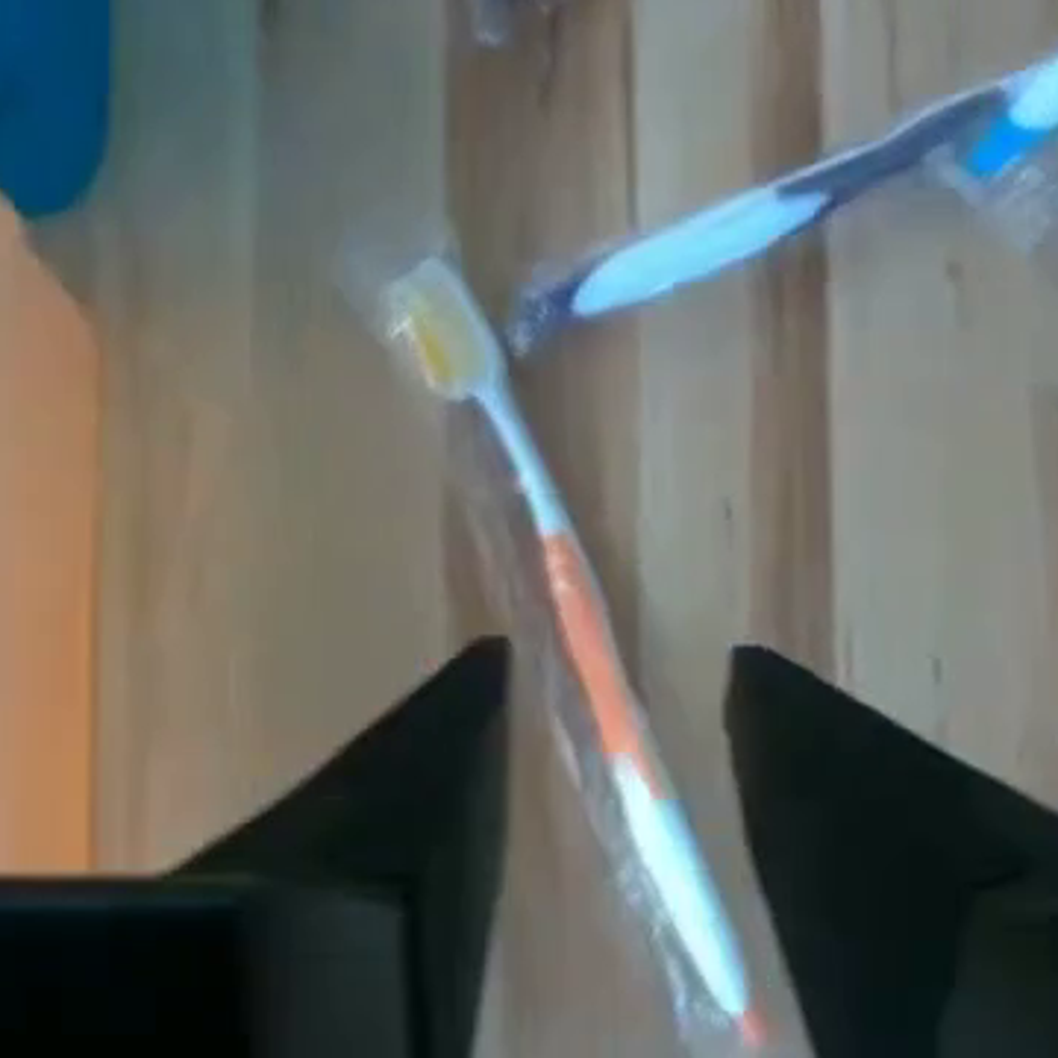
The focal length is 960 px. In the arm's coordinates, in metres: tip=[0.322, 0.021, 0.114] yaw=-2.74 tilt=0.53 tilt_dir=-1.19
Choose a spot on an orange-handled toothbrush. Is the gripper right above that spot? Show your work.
Orange-handled toothbrush: pixel (577, 636)
Spot straight below the gripper: (582, 709)
Gap right in the picture ≈ -0.001 m
Gap up in the picture ≈ 0.016 m
Picture right, in the arm's axes = (cos(yaw), sin(yaw)) = (cos(-2.74), sin(-2.74)) = (-0.920, -0.391)
Picture up, in the arm's axes = (-sin(yaw), cos(yaw)) = (0.391, -0.920)
Move = gap right × picture right + gap up × picture up = -0.001 × (-0.920, -0.391) + 0.016 × (0.391, -0.920) = (0.007, -0.014) m
New position = tip + move = (0.322, 0.021) + (0.007, -0.014) = (0.329, 0.007) m
Distance to move = √(0.007² + (-0.014)²) = 0.016 m
Lined up (within 0.02 m)? 0.016 < 0.02, so yes
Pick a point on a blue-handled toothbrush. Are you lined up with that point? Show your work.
Blue-handled toothbrush: pixel (883, 177)
Spot straight below the gripper: (582, 709)
Gap right in the picture ≈ 0.072 m
Gap up in the picture ≈ 0.121 m
Picture right, in the arm's axes = (cos(yaw), sin(yaw)) = (cos(-2.74), sin(-2.74)) = (-0.920, -0.391)
Picture up, in the arm's axes = (-sin(yaw), cos(yaw)) = (0.391, -0.920)
Move = gap right × picture right + gap up × picture up = 0.072 × (-0.920, -0.391) + 0.121 × (0.391, -0.920) = (-0.019, -0.139) m
New position = tip + move = (0.322, 0.021) + (-0.019, -0.139) = (0.303, -0.118) m
Distance to move = √((-0.019)² + (-0.139)²) = 0.140 m
Lined up (within 0.02 m)? 0.140 ≥ 0.02, so no
